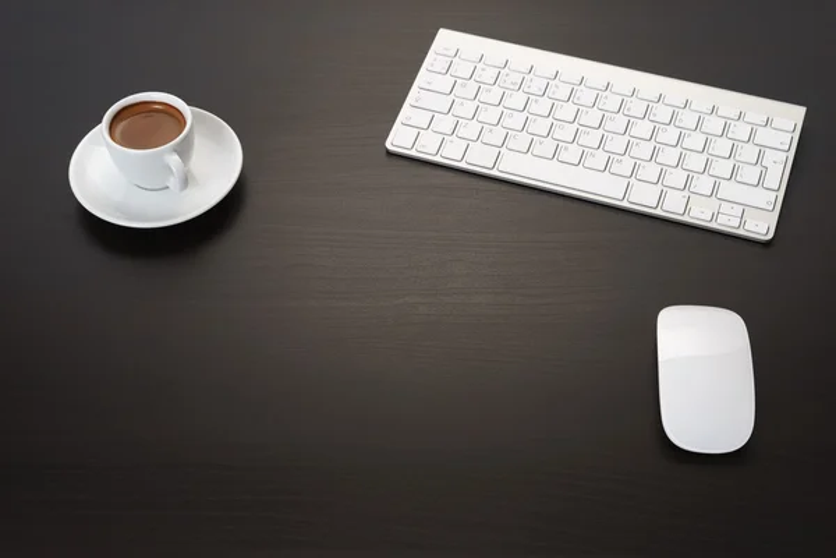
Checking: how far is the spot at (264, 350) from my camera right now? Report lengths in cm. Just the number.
102.0
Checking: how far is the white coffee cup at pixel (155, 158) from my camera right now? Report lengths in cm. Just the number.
105.6
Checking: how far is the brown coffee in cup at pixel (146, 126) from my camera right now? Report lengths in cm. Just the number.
107.9
